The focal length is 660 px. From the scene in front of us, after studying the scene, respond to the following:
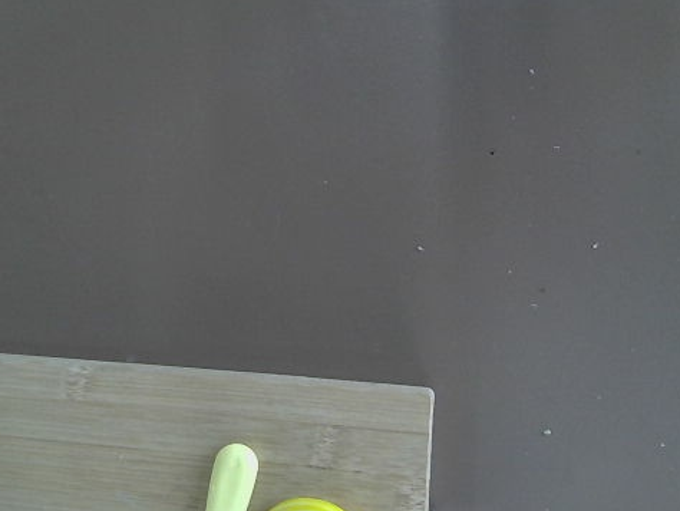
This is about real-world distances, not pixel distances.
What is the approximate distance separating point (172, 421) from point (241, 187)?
0.128 metres

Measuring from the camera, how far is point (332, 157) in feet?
1.139

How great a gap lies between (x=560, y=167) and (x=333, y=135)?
0.115 metres

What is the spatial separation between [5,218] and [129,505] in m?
0.173

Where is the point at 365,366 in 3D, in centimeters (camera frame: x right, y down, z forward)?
(1.3, 5.8, 34.4)

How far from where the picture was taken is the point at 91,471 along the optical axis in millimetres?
349

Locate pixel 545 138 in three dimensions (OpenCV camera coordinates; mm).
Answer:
(102, -58, 332)

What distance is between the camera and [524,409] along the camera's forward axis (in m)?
0.332

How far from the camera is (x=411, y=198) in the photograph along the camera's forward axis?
1.119 ft

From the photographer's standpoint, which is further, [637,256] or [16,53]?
[16,53]

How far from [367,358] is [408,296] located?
0.126ft

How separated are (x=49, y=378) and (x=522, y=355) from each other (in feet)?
0.815

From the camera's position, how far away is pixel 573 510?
329 mm

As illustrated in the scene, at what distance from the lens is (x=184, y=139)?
0.359 m

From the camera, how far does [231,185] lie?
0.355 metres

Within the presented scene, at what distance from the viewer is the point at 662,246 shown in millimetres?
323

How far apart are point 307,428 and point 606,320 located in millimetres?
158

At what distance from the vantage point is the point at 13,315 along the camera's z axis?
1.224 ft

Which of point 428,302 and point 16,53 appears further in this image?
point 16,53

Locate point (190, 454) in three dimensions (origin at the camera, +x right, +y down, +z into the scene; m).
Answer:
(-0.078, 0.103, 0.341)

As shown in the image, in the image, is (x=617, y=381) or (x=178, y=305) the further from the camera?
(x=178, y=305)
